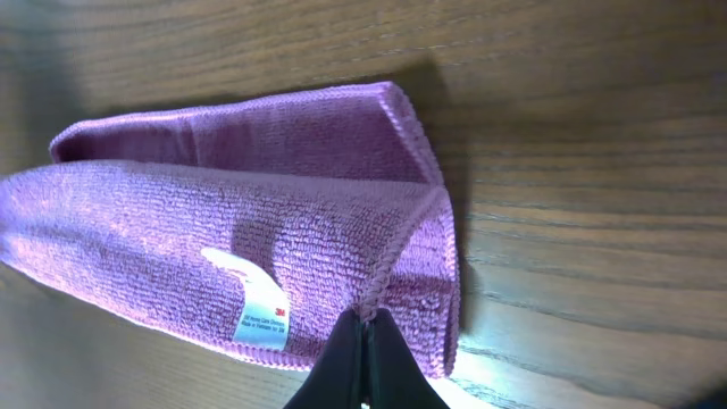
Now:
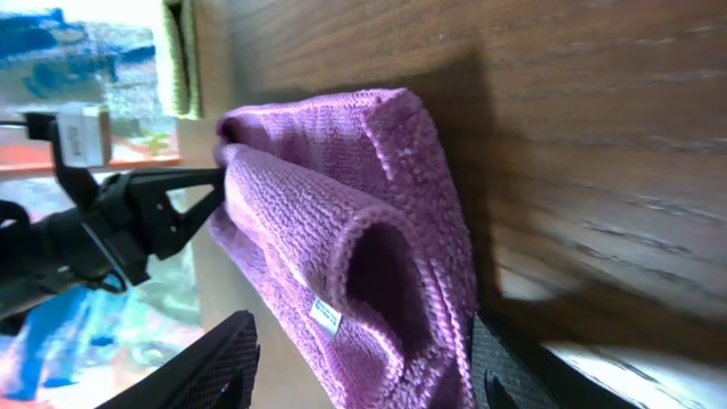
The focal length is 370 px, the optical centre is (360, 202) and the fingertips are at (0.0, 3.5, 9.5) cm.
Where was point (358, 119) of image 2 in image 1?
[327, 109]
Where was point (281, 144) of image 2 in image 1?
[210, 147]
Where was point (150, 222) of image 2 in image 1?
out of view
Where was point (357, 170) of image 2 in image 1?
[324, 151]
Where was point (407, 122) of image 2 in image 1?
[402, 102]
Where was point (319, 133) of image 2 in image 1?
[276, 126]
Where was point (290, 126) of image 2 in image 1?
[225, 126]
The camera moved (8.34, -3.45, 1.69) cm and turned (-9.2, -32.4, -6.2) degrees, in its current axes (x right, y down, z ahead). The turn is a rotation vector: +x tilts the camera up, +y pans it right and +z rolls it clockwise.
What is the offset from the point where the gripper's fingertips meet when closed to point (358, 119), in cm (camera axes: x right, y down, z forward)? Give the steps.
Match in image 1: (327, 109)
Lens distortion: small
Without the rotation = (327, 109) rotated by (9.2, 32.4, 6.2) degrees = (573, 33)
Shift in x = 573 - 358 = 215 px
Pixels from centre = 573 - 360 = 213 px
Depth = (focal length · move right - pixels from centre · move ahead) / shift = (370 · 8.34 - 213 · 1.69) / 215 = (3085.8 - 359.97) / 215 = 2725.83 / 215 = 12.7 cm
Right of the camera = (x - centre x) · depth / focal length = (358 - 360) · 12.7 / 370 = -0.1 cm
Down from the camera = (y - centre y) · depth / focal length = (119 - 202) · 12.7 / 370 = -2.8 cm
Offset = (right, down, depth) - fingertips = (-0.1, -2.8, 12.7) - (0.0, 3.5, 9.5) = (-0.1, -6.3, 3.2) cm
Between the fingers? no
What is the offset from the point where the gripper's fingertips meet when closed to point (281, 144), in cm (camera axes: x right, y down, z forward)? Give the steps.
Match in image 1: (210, 147)
Lens distortion: small
Without the rotation = (210, 147) rotated by (9.2, 32.4, 6.2) degrees = (436, 83)
Shift in x = 436 - 281 = 155 px
Pixels from centre = 436 - 360 = 76 px
Depth = (focal length · move right - pixels from centre · move ahead) / shift = (370 · 8.34 - 76 · 1.69) / 155 = (3085.8 - 128.44) / 155 = 2957.36 / 155 = 19.1 cm
Right of the camera = (x - centre x) · depth / focal length = (281 - 360) · 19.1 / 370 = -4.1 cm
Down from the camera = (y - centre y) · depth / focal length = (144 - 202) · 19.1 / 370 = -3.0 cm
Offset = (right, down, depth) - fingertips = (-4.1, -3.0, 19.1) - (0.0, 3.5, 9.5) = (-4.1, -6.5, 9.6) cm
Between the fingers? no
